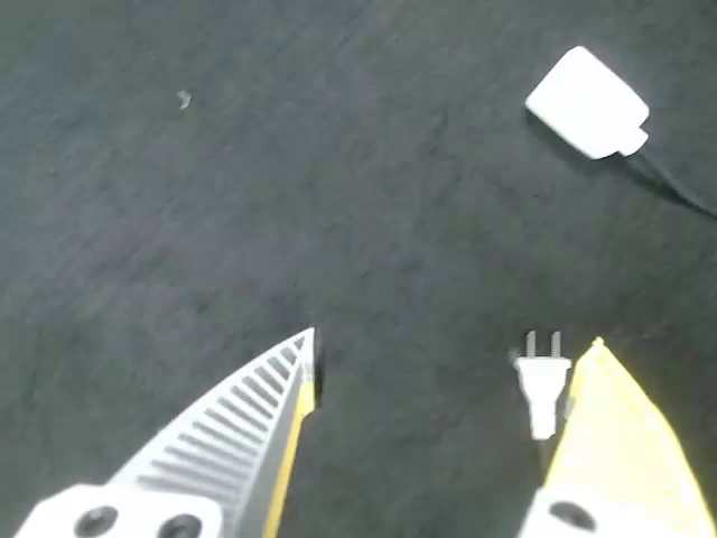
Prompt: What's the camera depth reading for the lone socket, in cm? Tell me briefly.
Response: 24.7 centimeters, roughly.

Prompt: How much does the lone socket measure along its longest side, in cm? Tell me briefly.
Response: Around 5.9 centimeters, longest side.

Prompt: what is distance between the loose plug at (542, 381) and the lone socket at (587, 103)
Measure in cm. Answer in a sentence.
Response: They're about 13.9 centimeters apart.

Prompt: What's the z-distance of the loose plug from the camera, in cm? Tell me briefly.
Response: 26.3 centimeters from the camera.

